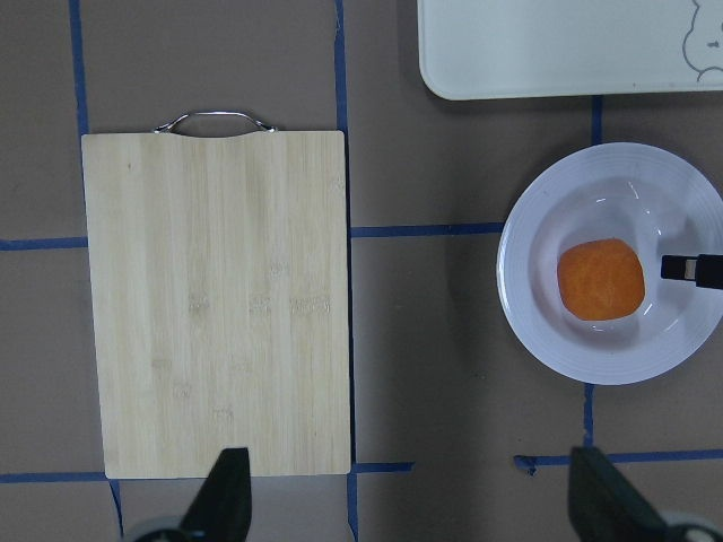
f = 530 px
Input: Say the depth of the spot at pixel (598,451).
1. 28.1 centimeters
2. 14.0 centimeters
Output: 2. 14.0 centimeters
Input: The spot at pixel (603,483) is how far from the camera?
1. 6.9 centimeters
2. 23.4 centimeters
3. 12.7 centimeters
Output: 3. 12.7 centimeters
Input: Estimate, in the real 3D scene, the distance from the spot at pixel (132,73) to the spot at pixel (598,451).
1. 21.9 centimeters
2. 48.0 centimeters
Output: 2. 48.0 centimeters
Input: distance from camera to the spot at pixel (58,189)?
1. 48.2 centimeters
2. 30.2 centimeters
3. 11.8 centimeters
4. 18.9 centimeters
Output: 1. 48.2 centimeters
